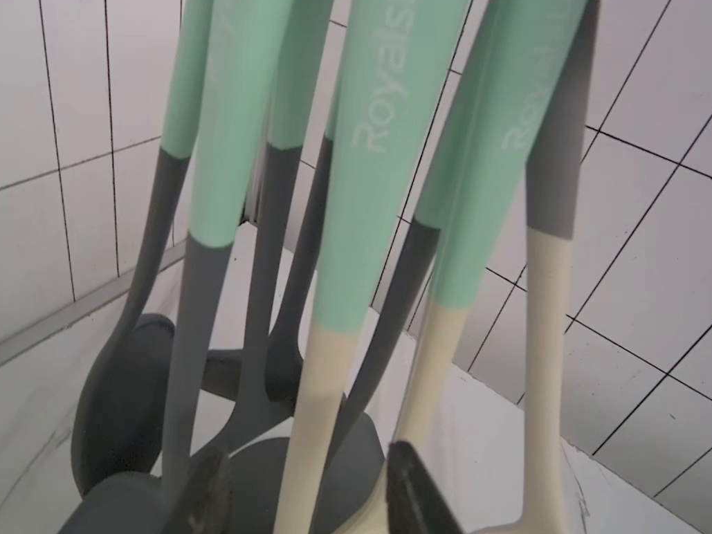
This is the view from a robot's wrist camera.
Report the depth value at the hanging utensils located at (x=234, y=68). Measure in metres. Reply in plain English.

The estimated depth of the hanging utensils located at (x=234, y=68) from the camera is 0.09 m.

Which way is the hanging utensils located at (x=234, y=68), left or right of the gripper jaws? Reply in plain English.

To center on the hanging utensils located at (x=234, y=68), the arm must translate left.

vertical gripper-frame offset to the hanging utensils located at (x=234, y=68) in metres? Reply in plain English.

In the gripper's frame, the hanging utensils located at (x=234, y=68) sits relative to its pointing line, up or down, at 0.07 m up.

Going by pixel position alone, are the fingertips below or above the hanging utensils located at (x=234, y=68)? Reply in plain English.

In the 2D image, the fingertips are below the hanging utensils located at (x=234, y=68).

